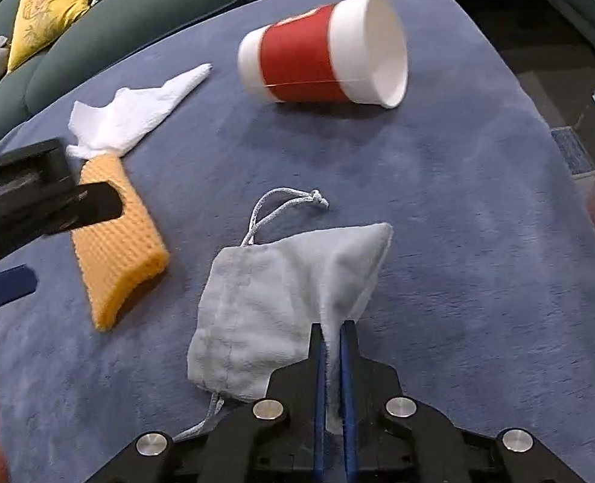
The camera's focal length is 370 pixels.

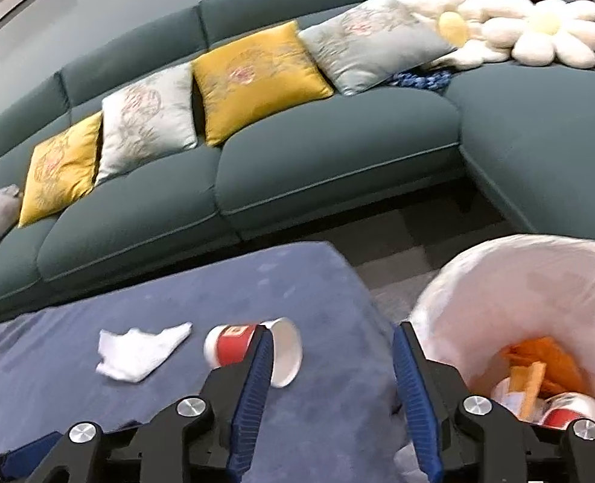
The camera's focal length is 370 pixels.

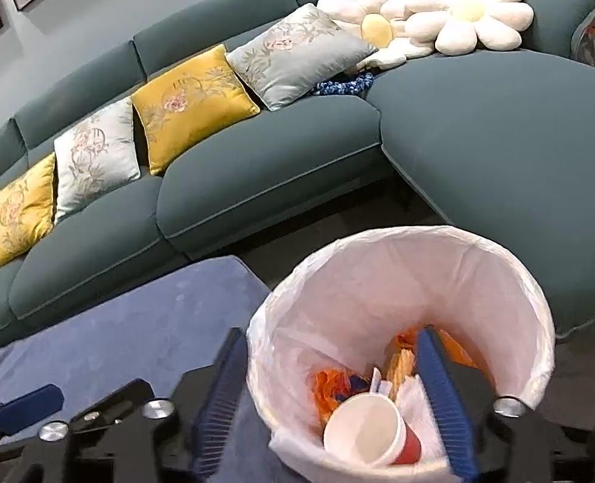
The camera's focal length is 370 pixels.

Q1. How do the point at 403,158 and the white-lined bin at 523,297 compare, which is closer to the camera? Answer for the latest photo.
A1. the white-lined bin at 523,297

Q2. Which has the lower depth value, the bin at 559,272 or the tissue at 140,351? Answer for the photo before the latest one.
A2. the bin

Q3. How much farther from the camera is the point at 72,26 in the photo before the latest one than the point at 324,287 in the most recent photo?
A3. 94 cm

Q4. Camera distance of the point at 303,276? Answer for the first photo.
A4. 14 cm

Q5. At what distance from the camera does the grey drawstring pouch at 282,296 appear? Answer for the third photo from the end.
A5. 14 cm

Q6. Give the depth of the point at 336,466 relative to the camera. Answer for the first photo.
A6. 13 cm

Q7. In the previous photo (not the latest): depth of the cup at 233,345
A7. 37 cm

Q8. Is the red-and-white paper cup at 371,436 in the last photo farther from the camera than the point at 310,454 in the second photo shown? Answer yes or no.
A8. no

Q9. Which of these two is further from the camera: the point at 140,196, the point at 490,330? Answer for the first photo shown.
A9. the point at 140,196

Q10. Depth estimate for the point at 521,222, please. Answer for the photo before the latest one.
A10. 66 cm

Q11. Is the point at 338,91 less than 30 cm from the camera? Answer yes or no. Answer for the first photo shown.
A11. yes

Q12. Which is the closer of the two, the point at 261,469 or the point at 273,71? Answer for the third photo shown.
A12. the point at 261,469

